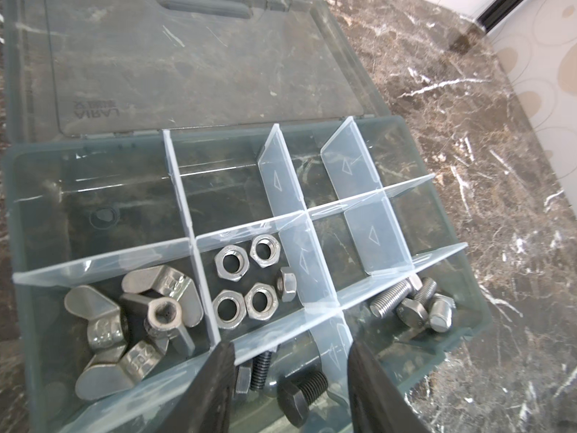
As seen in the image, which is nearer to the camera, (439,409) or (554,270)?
(439,409)

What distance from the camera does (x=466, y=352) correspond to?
254 millimetres

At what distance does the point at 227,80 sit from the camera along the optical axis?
0.242 m

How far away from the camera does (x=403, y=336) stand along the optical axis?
23.0 centimetres

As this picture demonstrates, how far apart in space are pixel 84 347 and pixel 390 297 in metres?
0.221

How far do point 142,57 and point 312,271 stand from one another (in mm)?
225

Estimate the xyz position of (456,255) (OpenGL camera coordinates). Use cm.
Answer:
(15.6, -3.3, -22.6)

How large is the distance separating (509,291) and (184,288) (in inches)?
14.86

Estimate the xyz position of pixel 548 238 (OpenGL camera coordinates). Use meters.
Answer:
(0.402, -0.032, -0.375)

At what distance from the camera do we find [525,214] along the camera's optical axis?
0.371 meters

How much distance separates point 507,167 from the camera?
1.286ft

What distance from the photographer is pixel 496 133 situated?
0.411m

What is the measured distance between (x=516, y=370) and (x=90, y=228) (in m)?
0.431

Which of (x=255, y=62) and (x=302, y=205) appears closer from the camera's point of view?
(x=302, y=205)

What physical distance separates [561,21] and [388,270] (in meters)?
0.658

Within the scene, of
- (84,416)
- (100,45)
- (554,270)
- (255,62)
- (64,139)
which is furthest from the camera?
(554,270)

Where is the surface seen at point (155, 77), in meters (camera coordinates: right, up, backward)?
(-0.116, 0.113, -0.216)

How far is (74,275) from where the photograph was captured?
0.420 feet

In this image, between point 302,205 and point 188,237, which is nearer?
point 188,237

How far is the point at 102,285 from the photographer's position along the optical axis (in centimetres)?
15.6

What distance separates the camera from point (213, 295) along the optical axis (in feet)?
0.590

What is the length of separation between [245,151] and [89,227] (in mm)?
118

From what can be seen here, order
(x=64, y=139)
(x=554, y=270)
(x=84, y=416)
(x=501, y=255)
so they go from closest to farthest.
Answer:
(x=84, y=416), (x=64, y=139), (x=501, y=255), (x=554, y=270)
